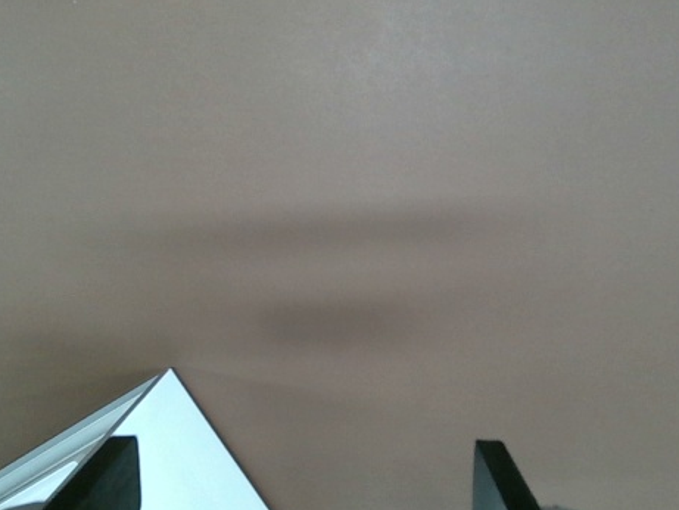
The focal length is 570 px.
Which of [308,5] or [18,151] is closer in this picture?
[308,5]

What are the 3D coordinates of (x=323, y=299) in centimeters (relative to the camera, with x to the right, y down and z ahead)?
(-1.5, 4.1, 52.5)

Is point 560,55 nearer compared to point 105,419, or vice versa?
point 560,55

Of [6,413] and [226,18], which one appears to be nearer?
[226,18]

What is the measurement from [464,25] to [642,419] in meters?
0.39

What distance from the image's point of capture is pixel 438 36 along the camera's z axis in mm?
464

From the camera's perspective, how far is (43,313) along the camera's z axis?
54.9cm

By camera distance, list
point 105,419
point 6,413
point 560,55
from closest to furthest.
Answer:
point 560,55 → point 105,419 → point 6,413

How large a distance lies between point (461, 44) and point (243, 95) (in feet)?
0.62

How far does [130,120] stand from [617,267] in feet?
1.47

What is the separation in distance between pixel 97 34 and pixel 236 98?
0.426ft

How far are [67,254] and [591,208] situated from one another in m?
0.48

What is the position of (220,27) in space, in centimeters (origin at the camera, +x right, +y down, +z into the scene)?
(-10.0, -19.1, 47.6)

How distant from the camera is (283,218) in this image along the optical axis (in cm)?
51.0

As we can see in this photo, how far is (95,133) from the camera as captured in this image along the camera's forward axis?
0.51 meters

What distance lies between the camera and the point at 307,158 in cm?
49.6

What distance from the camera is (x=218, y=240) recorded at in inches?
20.46

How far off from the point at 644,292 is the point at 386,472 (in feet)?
0.97

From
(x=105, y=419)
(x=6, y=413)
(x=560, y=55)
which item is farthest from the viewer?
(x=6, y=413)

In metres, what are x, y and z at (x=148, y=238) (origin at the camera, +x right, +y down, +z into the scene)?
(-0.175, -0.016, 0.524)

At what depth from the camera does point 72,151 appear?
511 mm

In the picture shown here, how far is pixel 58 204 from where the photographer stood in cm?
52.3

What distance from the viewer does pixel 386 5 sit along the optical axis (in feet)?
1.51
